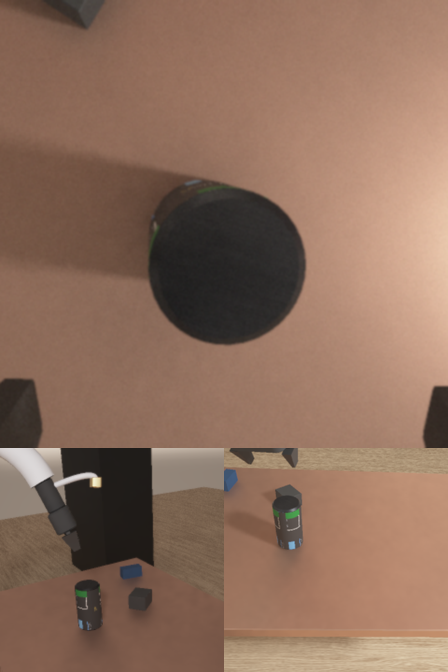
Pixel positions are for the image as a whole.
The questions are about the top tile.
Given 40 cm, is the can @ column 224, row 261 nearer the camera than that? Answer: yes
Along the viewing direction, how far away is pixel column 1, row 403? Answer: Its depth is about 13.2 cm.
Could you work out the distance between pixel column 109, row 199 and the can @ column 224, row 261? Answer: Approximately 13.4 cm.
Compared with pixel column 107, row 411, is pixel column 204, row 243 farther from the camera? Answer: no
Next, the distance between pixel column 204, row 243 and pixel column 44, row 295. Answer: That's roughly 15.5 cm.
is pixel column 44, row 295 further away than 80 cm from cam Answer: no
